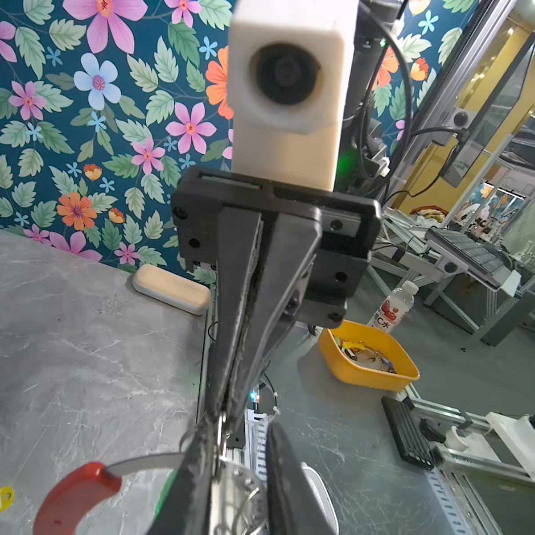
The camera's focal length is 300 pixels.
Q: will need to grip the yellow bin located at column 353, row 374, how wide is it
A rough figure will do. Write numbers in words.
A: two hundred fifty-nine millimetres
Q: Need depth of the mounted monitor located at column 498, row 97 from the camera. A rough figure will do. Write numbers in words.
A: four hundred seventy-four millimetres
